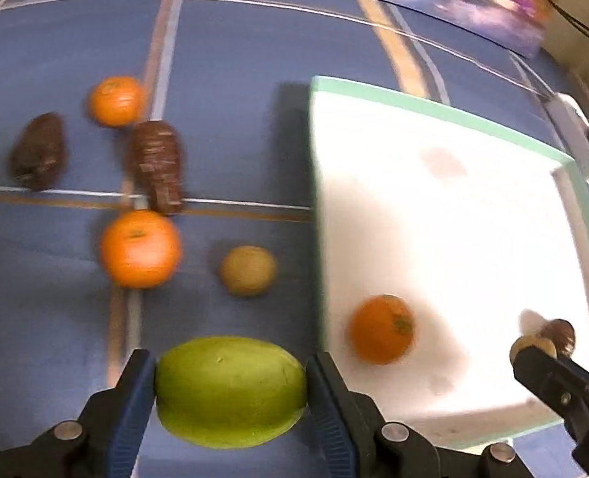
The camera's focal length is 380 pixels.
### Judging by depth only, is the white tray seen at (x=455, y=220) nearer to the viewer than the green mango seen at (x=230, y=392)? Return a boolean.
False

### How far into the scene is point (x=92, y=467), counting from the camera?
Approx. 6.0 cm.

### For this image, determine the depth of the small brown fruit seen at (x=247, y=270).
Approx. 18.3 cm.

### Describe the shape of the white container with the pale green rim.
rectangular

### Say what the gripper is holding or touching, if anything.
It is holding a smooth green fruit between its black fingers.

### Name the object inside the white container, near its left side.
a small orange fruit

